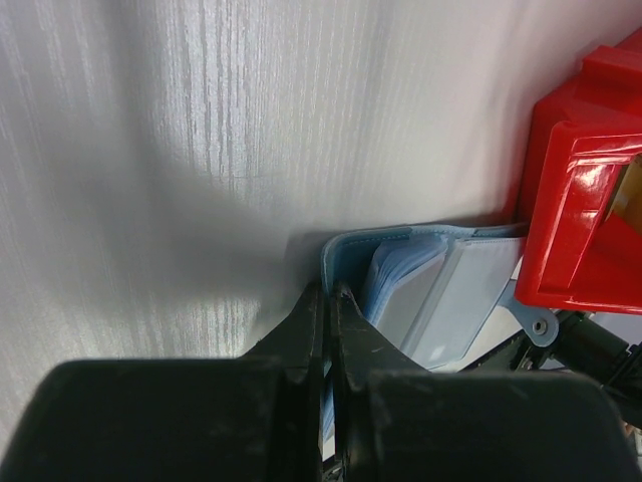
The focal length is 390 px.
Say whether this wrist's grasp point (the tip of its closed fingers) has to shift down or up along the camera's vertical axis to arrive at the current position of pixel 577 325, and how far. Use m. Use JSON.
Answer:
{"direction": "down", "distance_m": 0.076}

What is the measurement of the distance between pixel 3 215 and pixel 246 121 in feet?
0.177

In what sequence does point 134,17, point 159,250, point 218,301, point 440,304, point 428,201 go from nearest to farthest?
point 134,17
point 159,250
point 218,301
point 428,201
point 440,304

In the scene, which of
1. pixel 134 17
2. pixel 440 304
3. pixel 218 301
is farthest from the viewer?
pixel 440 304

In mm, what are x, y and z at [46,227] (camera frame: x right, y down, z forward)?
(-59, -3, 81)

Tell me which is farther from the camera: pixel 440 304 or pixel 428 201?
pixel 440 304

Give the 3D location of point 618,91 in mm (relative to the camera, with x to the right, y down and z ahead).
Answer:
(125, -64, 166)

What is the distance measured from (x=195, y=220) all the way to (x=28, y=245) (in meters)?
0.036

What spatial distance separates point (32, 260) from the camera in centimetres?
8.3

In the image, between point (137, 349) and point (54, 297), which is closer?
point (54, 297)

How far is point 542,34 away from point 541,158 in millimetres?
55

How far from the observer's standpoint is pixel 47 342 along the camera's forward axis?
9.5cm

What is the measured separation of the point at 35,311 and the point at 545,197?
0.189m

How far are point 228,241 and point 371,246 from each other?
2.28 inches

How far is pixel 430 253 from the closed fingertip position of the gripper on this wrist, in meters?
0.044

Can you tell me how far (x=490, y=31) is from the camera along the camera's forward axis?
0.132 meters

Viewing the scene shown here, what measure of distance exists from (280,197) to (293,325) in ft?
0.126

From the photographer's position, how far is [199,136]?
9.1 cm

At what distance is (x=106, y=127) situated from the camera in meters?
0.078

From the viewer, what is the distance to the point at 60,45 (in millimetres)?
68

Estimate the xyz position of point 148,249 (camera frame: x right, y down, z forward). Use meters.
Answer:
(-0.045, 0.002, 0.098)

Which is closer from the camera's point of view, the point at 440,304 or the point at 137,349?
the point at 137,349

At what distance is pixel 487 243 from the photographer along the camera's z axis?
186 millimetres

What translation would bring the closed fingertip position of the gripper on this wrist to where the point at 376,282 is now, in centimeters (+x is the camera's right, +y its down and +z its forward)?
(1.8, -0.4, -0.6)

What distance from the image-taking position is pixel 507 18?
0.134m

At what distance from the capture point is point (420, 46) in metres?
0.118

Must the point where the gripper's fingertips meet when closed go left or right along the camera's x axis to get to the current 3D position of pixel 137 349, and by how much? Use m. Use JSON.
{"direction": "left", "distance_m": 0.056}
